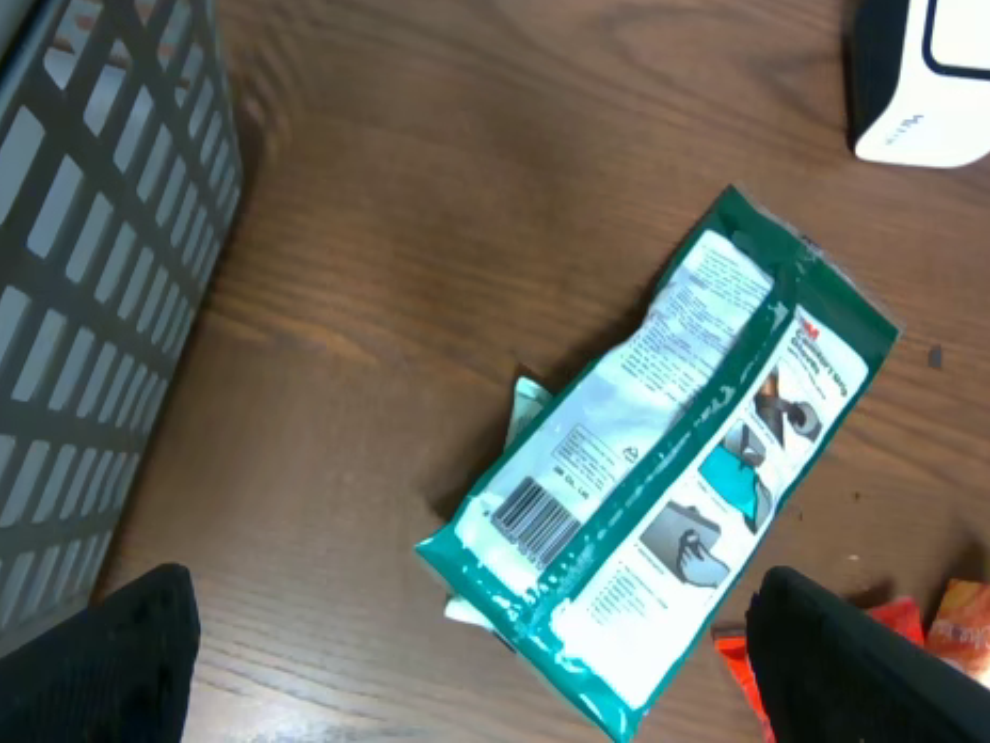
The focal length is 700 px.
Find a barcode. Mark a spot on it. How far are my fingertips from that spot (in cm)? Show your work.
Where the fingertips would meet: at (461, 605), depth ≈ 9.5 cm
Barcode: at (532, 517), depth ≈ 33.9 cm
Forward = object depth − fingertip depth = 33.9 − 9.5 = 24.4 cm
Right of the fingertips ≈ 3.2 cm
Down from the fingertips ≈ 4.3 cm
Straight-line distance = √(forward² + right² + down²) = √(24.4² + 3.2² + 4.3²) = 25.0 cm
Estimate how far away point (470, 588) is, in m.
0.333
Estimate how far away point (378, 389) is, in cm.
38.8
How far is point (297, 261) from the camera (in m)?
0.397
